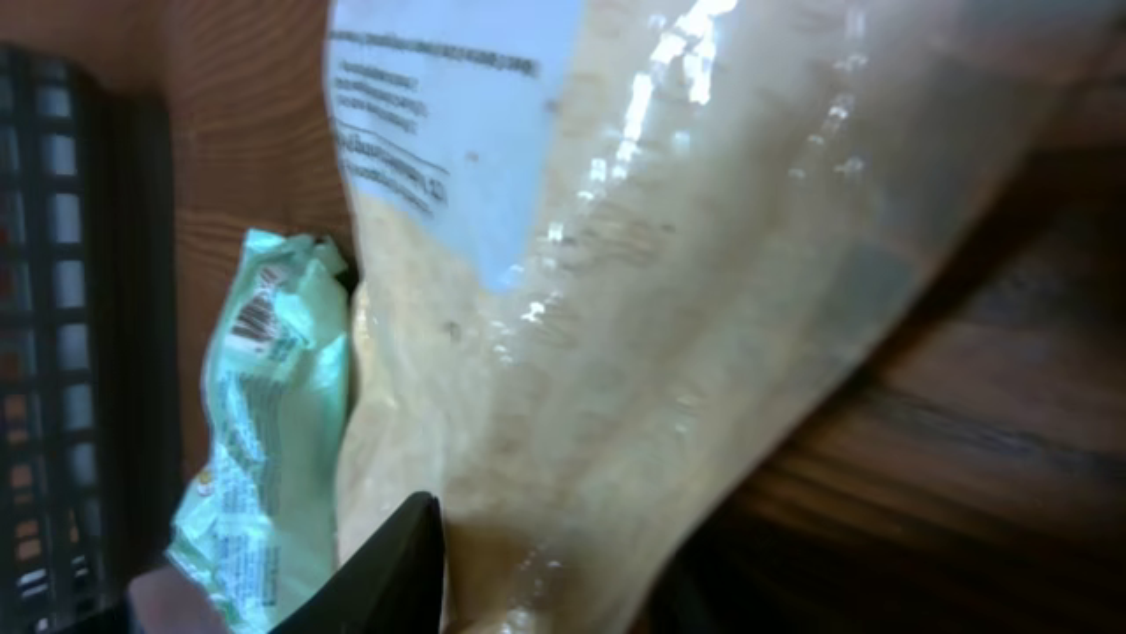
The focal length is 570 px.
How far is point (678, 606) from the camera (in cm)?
7.6
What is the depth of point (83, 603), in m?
0.355
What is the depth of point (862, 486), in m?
0.079
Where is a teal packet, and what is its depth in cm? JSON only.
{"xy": [252, 548], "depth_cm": 16.1}
